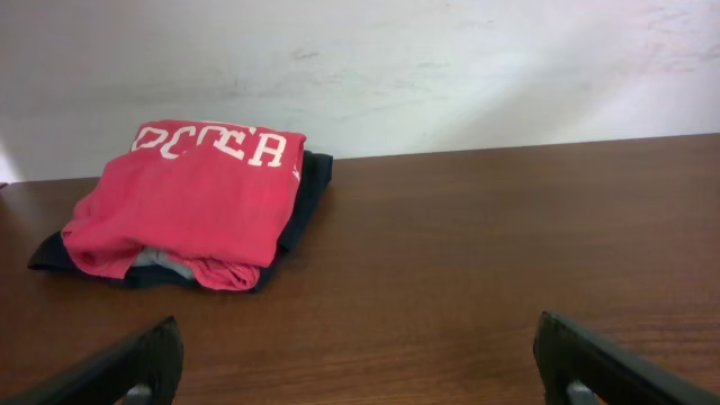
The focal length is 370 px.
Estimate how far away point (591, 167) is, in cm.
55.8
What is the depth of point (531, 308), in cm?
32.1
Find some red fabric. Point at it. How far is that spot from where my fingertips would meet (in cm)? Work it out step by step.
Where the fingertips would meet: at (356, 332), depth ≈ 9.5 cm
Red fabric: at (191, 197), depth ≈ 34.5 cm
Ahead = object depth − fingertip depth = 34.5 − 9.5 = 25.0 cm
Right of the fingertips ≈ -15.9 cm
Down from the fingertips ≈ -3.9 cm
Total distance = √(ahead² + right² + down²) = √(25.0² + (-15.9)² + (-3.9)²) = 29.9 cm
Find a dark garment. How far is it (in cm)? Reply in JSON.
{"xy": [51, 259], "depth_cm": 38.7}
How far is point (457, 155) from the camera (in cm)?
61.7
